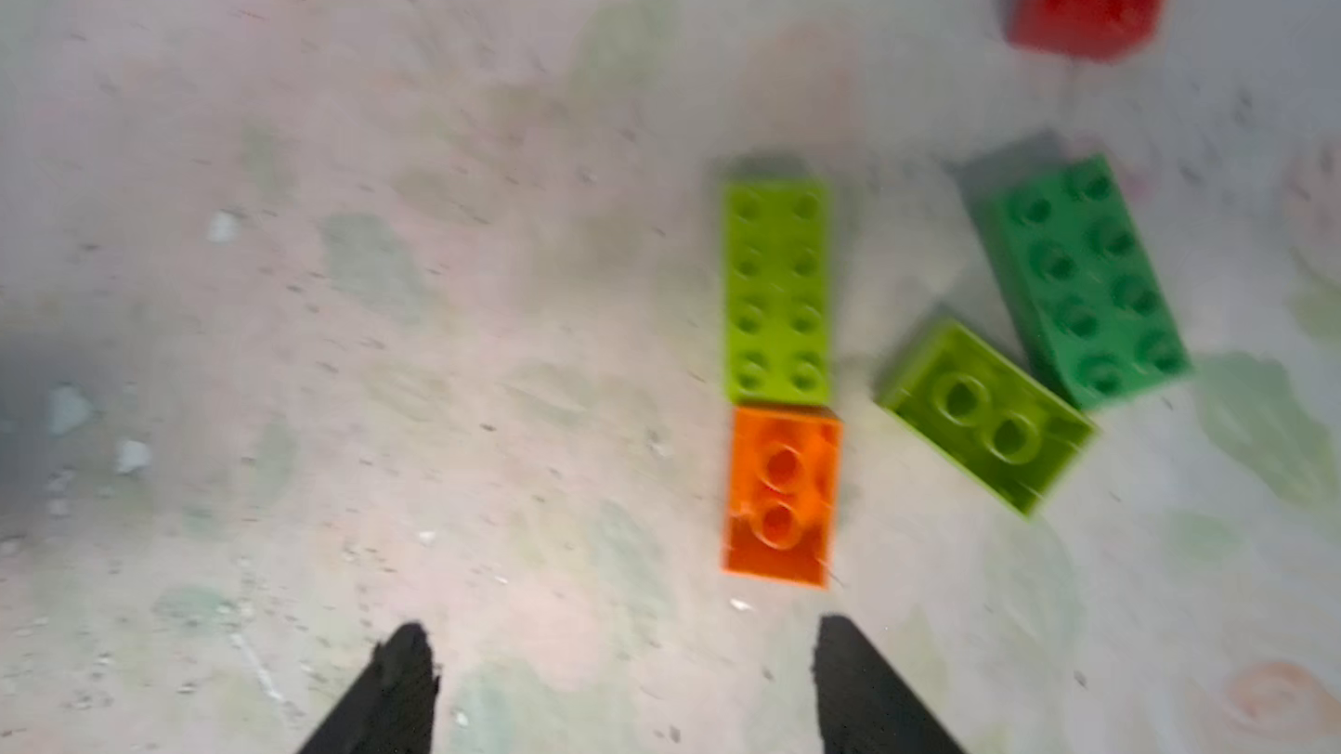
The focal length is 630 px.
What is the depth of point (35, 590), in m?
0.27
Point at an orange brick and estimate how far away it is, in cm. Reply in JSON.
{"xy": [783, 496], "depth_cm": 19.1}
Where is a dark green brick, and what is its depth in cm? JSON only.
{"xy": [1086, 282], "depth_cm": 17.7}
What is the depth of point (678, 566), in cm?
21.7
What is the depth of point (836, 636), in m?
0.09
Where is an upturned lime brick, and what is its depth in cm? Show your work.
Position in the image: (985, 414)
Opposite edges: (947, 456), (1017, 366)
Apparent size = √((1017 - 947)² + (456 - 366)²) = 114 px
Real size ≈ 3.1 cm
Depth = focal length × real size / apparent size = 630 × 3.1 / 114 = 17.1 cm
